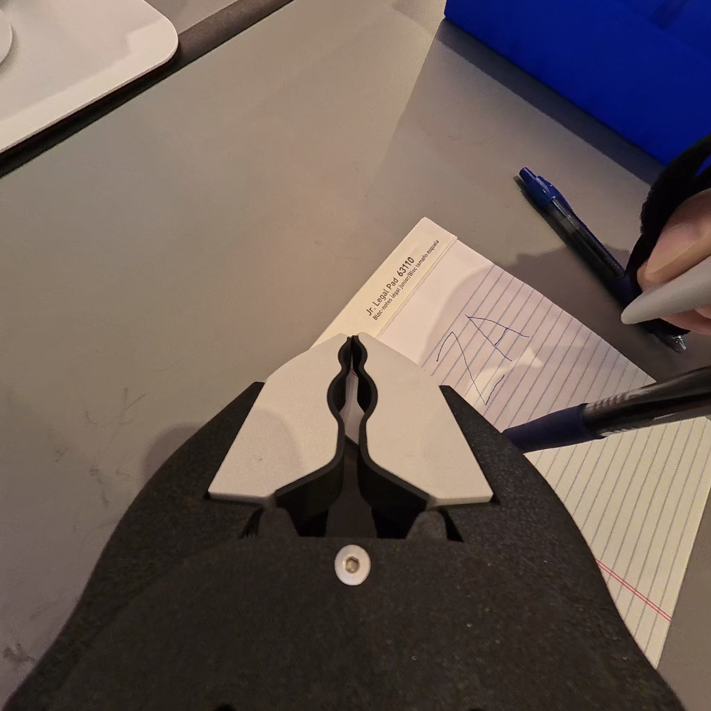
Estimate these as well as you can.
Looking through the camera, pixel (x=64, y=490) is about 0.121 m away.
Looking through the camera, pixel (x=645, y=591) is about 0.138 m away.
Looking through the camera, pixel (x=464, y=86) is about 0.216 m away.
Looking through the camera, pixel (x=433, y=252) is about 0.174 m away.
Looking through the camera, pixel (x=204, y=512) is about 0.060 m away.
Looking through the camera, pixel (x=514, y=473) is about 0.070 m away.
